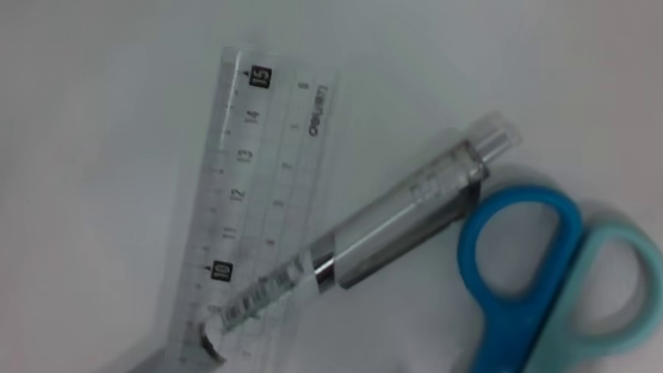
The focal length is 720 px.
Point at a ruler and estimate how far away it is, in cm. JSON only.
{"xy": [256, 204], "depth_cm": 18.5}
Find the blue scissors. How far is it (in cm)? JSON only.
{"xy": [532, 343], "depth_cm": 18.7}
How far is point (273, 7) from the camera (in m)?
0.19
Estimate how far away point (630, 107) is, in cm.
18.4
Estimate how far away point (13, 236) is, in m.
0.20
